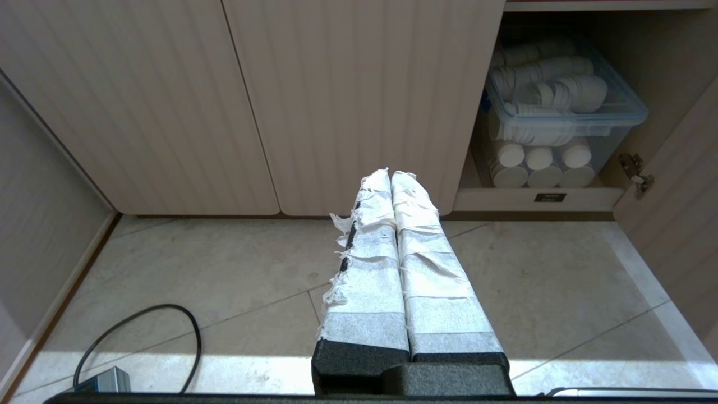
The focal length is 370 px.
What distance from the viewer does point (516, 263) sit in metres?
0.890

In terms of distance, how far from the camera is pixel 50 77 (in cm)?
64.2

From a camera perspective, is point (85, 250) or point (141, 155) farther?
point (85, 250)

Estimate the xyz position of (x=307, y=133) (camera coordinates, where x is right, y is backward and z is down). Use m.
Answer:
(-0.107, -0.728, -0.148)

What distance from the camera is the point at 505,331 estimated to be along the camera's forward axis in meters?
0.778

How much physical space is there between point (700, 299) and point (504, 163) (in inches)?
17.57

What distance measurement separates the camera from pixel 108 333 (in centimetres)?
78.3

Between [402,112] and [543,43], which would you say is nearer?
[402,112]

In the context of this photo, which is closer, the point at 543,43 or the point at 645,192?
the point at 645,192

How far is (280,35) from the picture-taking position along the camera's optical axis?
1.895 ft

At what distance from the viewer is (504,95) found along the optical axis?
0.868 meters

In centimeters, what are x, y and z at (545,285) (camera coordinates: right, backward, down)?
(42.6, -84.8, 17.9)

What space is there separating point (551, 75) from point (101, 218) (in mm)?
1181

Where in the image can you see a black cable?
[198,342]

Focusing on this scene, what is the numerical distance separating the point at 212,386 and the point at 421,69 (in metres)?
0.699

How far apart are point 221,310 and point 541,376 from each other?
2.232 ft

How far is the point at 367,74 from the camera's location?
2.067 ft

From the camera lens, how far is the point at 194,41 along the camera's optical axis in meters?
0.587
